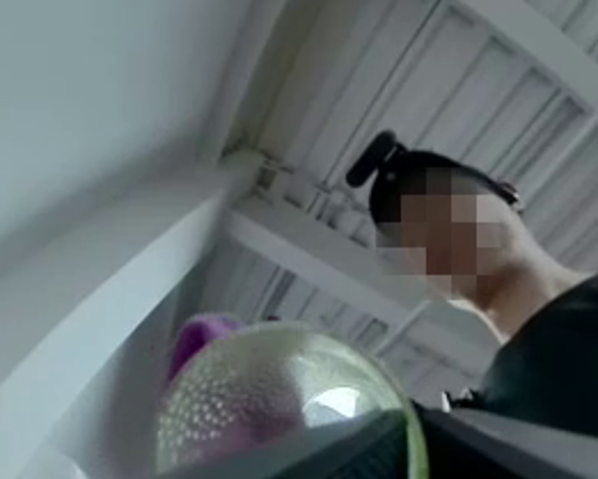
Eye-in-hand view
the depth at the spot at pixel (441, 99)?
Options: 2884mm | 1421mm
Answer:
1421mm
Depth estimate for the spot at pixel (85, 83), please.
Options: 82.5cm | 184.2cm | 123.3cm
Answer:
82.5cm
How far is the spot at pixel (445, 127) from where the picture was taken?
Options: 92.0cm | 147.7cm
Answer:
147.7cm
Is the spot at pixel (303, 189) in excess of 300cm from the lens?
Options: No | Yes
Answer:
No
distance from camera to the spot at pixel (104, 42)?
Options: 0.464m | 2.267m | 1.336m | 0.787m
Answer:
0.787m
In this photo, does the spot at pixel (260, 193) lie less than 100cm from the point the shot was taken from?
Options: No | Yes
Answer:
No
